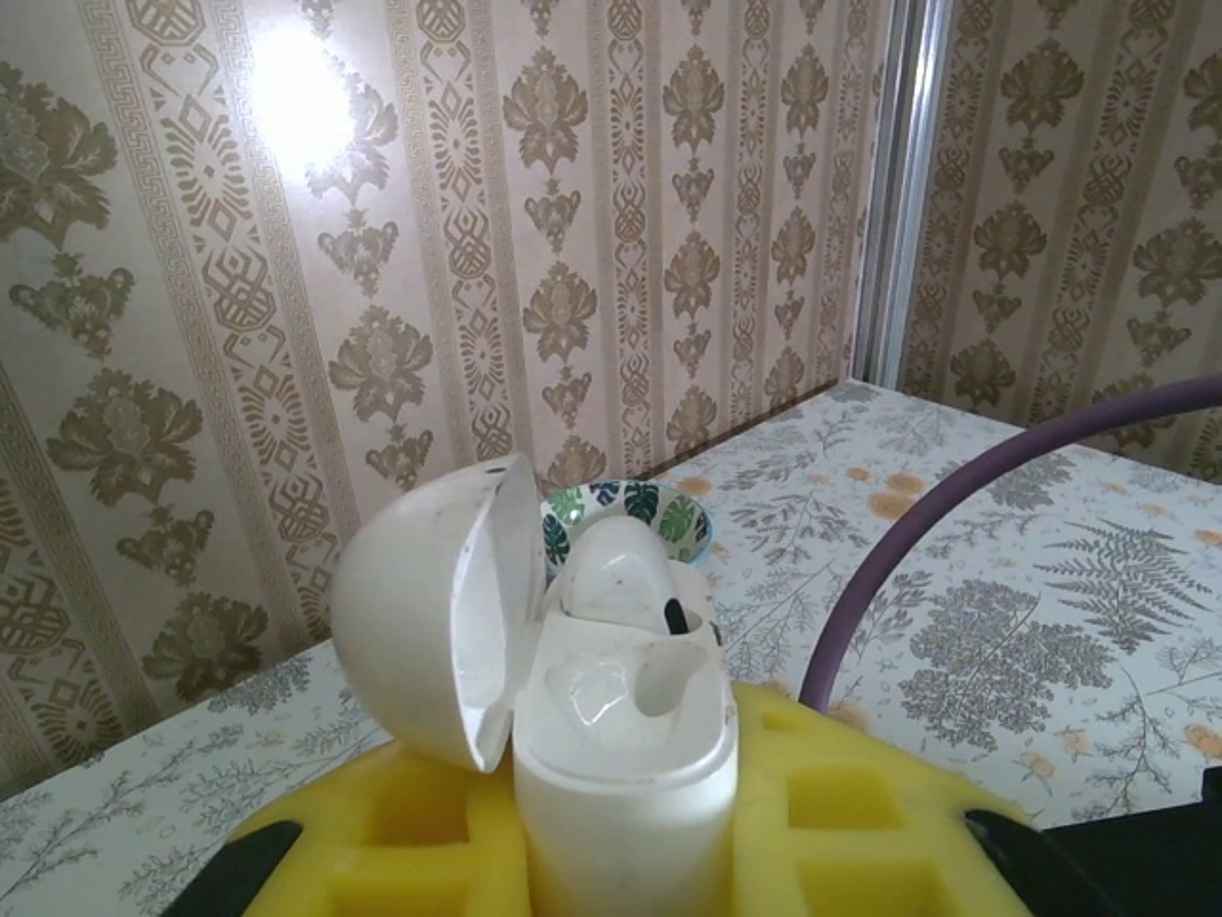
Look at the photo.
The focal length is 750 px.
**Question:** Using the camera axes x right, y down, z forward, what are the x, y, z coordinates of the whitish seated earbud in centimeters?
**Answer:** (0.0, 1.4, 8.4)

